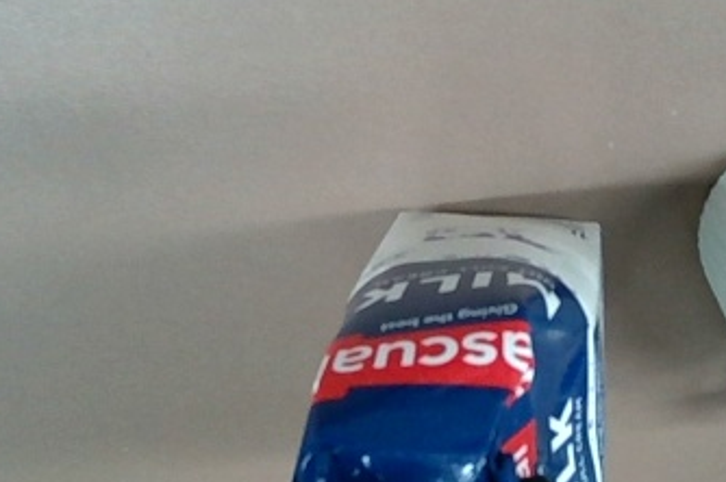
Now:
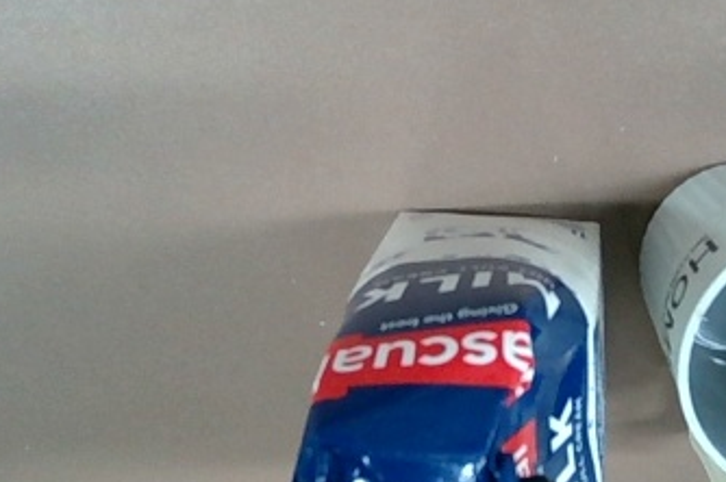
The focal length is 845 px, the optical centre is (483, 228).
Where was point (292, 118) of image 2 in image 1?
[355, 123]
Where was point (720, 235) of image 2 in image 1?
out of view
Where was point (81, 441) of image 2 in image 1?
[174, 442]
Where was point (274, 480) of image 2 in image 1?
hidden
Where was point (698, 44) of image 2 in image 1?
out of view
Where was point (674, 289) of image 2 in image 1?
out of view
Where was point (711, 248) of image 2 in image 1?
out of view
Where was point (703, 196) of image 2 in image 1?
out of view
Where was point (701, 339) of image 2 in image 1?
out of view
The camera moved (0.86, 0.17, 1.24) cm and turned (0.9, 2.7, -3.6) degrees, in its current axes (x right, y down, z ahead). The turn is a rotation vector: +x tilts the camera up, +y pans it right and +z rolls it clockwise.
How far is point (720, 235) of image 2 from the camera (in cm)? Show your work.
In image 1: out of view, so can't triangulate
Estimated depth ≈ 23.9 cm
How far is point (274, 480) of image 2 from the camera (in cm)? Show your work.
In image 1: hidden, so can't triangulate
Estimated depth ≈ 34.8 cm
